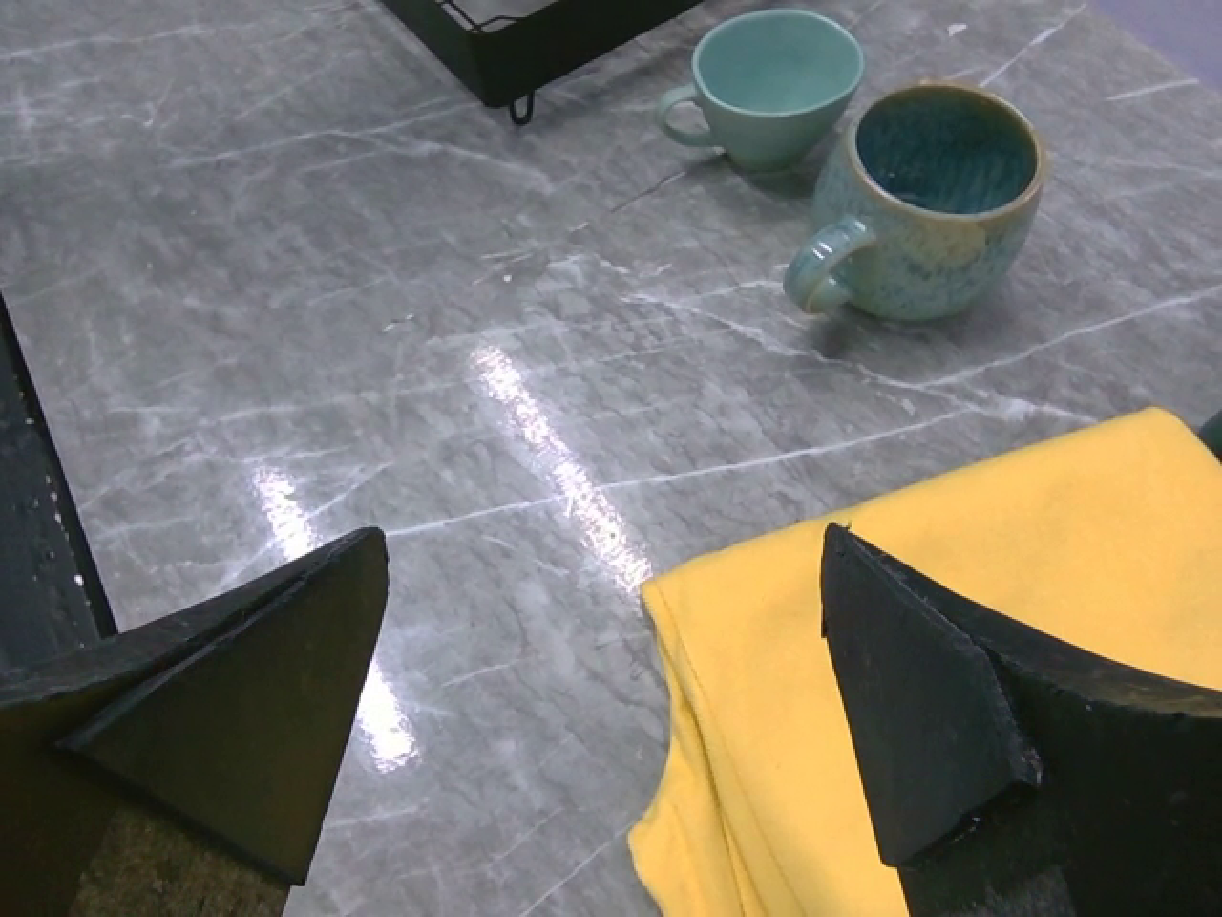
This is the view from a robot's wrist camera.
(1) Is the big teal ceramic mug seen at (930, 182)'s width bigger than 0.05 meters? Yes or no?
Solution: yes
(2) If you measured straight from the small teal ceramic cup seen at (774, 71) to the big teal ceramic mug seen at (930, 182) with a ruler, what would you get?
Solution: Straight-line distance, the small teal ceramic cup seen at (774, 71) to the big teal ceramic mug seen at (930, 182): 0.118 meters.
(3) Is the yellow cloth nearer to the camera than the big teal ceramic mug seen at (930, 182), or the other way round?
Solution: Comparing the big teal ceramic mug seen at (930, 182) with the yellow cloth, the nearer to the camera is the yellow cloth.
